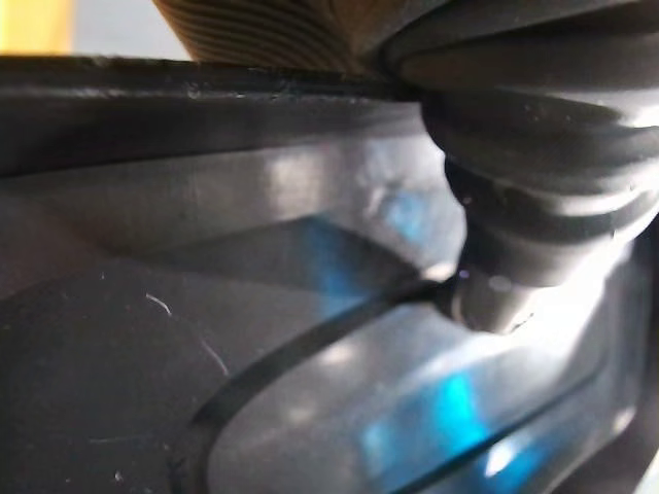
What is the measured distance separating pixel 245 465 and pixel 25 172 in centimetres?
8.4

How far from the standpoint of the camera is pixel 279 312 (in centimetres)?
8.2

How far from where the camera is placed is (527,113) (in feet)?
0.18

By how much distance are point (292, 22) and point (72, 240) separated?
74 millimetres

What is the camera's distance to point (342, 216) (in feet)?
0.28

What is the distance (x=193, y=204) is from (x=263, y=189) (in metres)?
0.02

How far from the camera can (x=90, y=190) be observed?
61 mm

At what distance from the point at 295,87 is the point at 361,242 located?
4.3 cm

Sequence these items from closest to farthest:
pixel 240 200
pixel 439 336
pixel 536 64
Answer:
pixel 536 64, pixel 240 200, pixel 439 336

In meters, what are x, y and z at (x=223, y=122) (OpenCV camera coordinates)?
(-0.023, -0.027, 0.062)

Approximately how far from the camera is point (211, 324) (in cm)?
7.6

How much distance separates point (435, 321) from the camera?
0.10 meters

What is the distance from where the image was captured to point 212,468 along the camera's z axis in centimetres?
8.1

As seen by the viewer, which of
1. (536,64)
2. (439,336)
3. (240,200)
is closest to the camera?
(536,64)

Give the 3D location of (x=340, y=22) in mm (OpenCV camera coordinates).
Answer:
(0, -49, 64)

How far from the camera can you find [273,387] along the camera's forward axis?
0.09 meters

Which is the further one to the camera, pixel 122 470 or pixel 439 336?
pixel 439 336

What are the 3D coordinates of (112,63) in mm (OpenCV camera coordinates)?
(-36, -31, 49)

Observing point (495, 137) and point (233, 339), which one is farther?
point (233, 339)

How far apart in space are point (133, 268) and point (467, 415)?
0.415 ft

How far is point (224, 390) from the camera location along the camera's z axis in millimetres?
80

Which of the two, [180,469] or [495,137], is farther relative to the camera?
[180,469]
